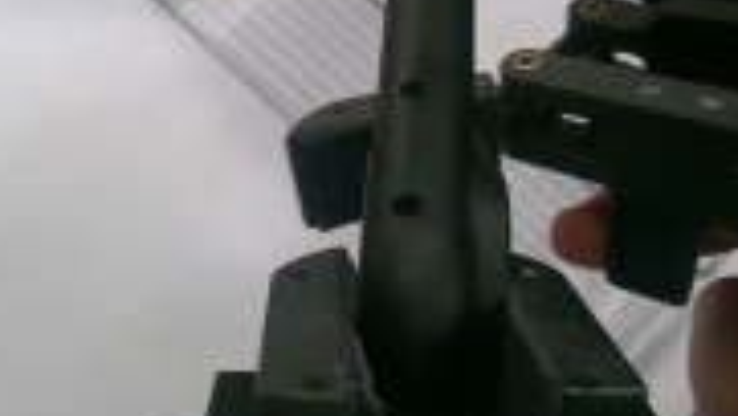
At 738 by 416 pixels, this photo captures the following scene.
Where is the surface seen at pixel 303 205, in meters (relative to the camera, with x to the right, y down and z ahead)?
(-0.013, 0.000, 0.178)

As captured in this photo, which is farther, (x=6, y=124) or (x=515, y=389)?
(x=6, y=124)

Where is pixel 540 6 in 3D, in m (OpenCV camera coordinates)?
(0.084, -0.098, 0.458)

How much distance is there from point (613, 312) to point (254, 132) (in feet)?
0.519

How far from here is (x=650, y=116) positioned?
0.541ft

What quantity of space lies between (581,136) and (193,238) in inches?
6.70

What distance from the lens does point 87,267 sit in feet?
0.944

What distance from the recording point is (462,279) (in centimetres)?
9.0

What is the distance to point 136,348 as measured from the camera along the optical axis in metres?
0.277

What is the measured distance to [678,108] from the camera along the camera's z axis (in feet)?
0.539

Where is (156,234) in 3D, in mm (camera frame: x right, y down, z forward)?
(-73, 10, 304)

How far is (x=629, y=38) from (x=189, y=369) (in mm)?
163

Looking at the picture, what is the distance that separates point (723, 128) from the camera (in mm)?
160

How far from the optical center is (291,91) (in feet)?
1.200

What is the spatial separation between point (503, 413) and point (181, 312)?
214 mm

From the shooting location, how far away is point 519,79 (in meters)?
0.176

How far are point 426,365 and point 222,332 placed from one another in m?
0.210

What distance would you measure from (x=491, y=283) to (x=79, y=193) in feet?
0.785

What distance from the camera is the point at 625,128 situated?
168mm
